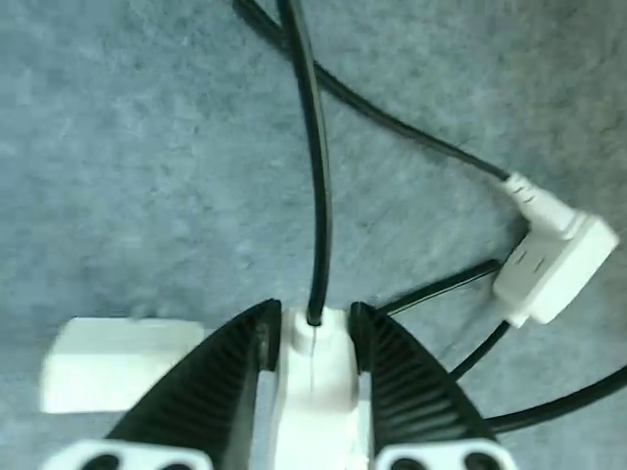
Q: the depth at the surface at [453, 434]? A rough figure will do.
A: 8 centimetres
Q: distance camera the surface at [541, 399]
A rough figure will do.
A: 26 centimetres
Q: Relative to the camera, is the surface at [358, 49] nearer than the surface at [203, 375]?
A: no
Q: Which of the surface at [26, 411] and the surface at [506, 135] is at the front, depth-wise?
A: the surface at [26, 411]
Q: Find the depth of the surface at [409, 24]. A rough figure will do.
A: 20 centimetres
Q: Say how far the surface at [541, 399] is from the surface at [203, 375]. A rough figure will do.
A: 24 centimetres
